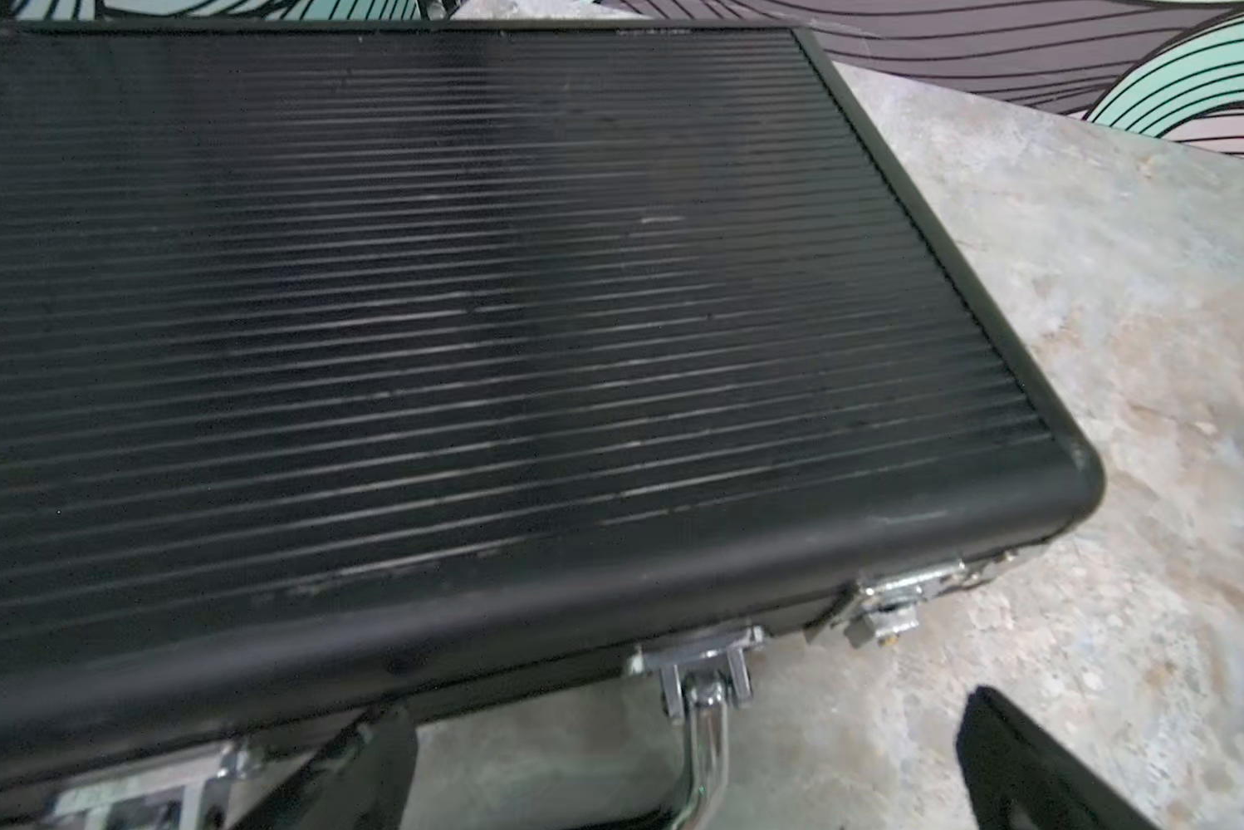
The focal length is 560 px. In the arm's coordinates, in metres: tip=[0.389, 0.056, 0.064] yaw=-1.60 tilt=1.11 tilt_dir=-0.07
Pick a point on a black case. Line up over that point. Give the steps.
Black case: at (442, 360)
Going straight down, the gripper lands at: (676, 732)
Gap right in the picture: about -0.058 m
Gap up in the picture: about 0.065 m
Picture right, in the arm's axes = (cos(yaw), sin(yaw)) = (cos(-1.60), sin(-1.60)) = (-0.029, -1.000)
Picture up, in the arm's axes = (-sin(yaw), cos(yaw)) = (1.000, -0.029)
Move = gap right * picture right + gap up * picture up = -0.058 * (-0.029, -1.000) + 0.065 * (1.000, -0.029) = (0.067, 0.056) m
New position = tip + move = (0.389, 0.056) + (0.067, 0.056) = (0.456, 0.112) m
Length of the move = sqrt(0.067^2 + 0.056^2) = 0.087 m
Lined up already (within 0.02 m)? 0.087 >= 0.02, so no
